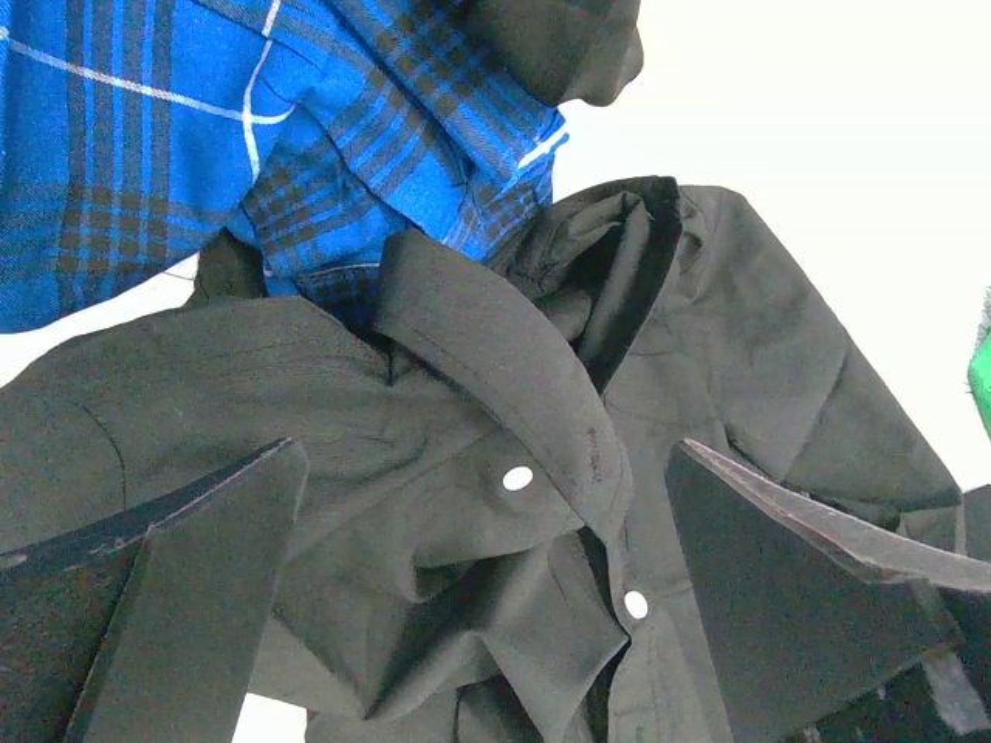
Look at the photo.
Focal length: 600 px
**how far is the hand from the shirt near column 318, row 127 at the finger tips
[centimetres] Leave out the unit.**
17.2

